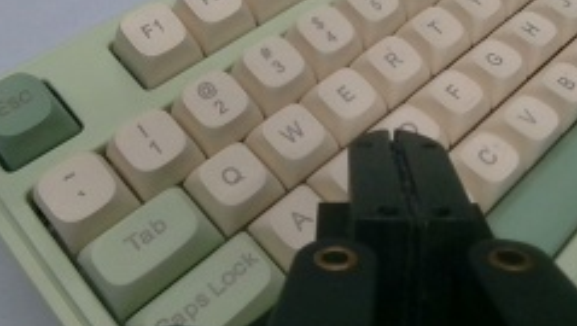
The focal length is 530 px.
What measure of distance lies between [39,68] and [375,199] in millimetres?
107

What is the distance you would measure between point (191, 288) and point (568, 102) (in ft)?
0.36

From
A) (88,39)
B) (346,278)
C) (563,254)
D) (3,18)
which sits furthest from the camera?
(3,18)

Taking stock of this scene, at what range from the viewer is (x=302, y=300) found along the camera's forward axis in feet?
0.21

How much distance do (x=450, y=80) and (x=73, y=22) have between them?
0.14 m

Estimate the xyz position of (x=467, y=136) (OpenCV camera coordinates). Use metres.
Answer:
(0.048, -0.007, 0.138)

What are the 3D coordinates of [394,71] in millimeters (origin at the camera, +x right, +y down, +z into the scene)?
(30, -26, 144)

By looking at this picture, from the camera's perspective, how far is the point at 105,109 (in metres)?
0.14

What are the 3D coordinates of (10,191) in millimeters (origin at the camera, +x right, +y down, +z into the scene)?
(-64, 7, 128)

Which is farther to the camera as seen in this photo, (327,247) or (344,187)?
(344,187)

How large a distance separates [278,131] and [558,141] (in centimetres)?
7.9

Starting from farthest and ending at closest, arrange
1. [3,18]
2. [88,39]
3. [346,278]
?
[3,18] > [88,39] > [346,278]

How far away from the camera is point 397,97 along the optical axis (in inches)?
5.66

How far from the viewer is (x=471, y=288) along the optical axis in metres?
0.07

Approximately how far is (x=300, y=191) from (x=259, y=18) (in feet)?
0.19

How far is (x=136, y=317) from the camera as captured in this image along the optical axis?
4.49 inches

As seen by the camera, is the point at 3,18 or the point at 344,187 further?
the point at 3,18

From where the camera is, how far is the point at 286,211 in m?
0.12

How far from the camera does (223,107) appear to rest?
0.13m

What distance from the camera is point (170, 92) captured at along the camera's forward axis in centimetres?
14.3

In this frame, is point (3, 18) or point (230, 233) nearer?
point (230, 233)

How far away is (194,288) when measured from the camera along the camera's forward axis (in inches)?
4.53

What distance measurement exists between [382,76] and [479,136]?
0.03 metres
